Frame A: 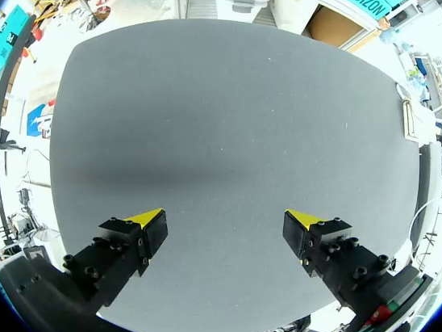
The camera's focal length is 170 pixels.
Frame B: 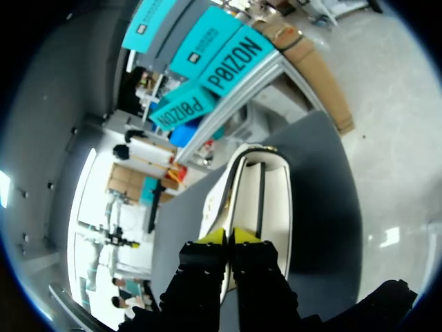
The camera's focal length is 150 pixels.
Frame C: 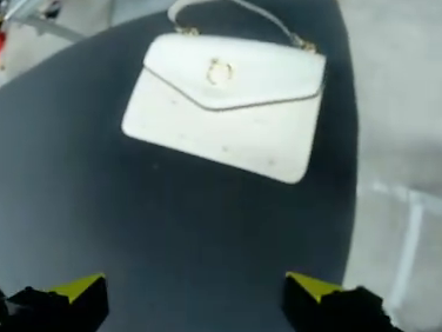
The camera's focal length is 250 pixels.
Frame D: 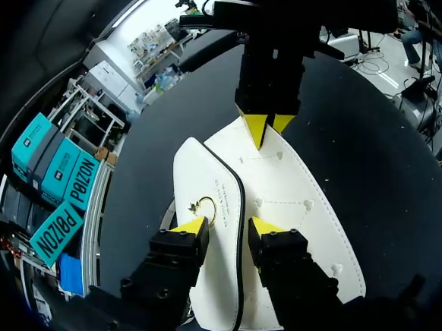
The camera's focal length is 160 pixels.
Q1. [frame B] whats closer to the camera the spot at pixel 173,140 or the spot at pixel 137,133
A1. the spot at pixel 173,140

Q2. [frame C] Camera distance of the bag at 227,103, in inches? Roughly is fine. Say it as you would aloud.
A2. nine inches

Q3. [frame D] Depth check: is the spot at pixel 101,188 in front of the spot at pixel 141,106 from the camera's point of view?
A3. yes

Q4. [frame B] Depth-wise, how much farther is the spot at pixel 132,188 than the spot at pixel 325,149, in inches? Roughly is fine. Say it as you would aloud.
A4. one hundred nine inches

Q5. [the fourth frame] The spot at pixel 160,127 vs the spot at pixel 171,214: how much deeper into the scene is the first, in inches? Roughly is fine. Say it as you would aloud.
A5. seven inches

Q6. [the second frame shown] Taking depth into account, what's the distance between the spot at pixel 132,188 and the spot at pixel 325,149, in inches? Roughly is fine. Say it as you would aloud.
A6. one hundred forty-five inches

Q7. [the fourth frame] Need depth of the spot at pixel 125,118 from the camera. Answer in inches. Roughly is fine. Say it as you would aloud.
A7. one hundred twenty-nine inches

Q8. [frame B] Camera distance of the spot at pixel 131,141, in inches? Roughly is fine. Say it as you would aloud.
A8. one hundred twenty inches

